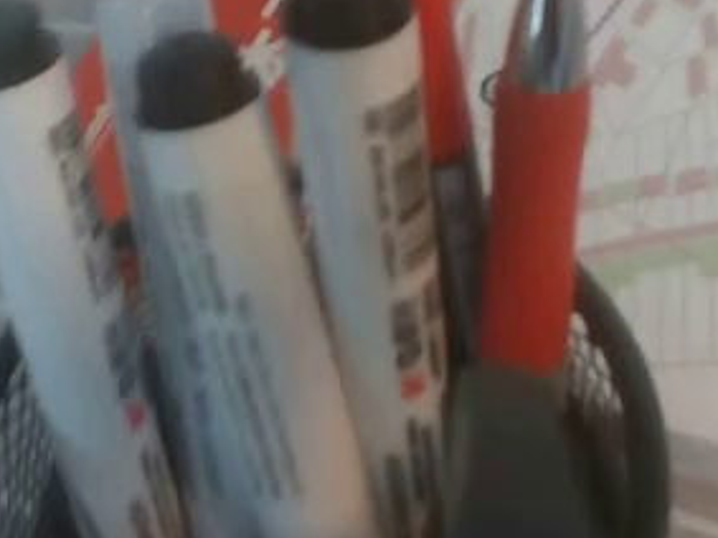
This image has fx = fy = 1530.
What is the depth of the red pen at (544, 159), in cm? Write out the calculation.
Physical size ≈ 1.1 cm
Edges: (493, 157), (581, 162)
Size in the image = √((581 - 493)² + (162 - 157)²) = 88 px
Depth = focal length × physical size / size in the image = 1530 × 1.1 / 88 = 19.1 cm
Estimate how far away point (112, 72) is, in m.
0.20
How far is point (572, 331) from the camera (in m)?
0.20
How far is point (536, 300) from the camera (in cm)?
19.5
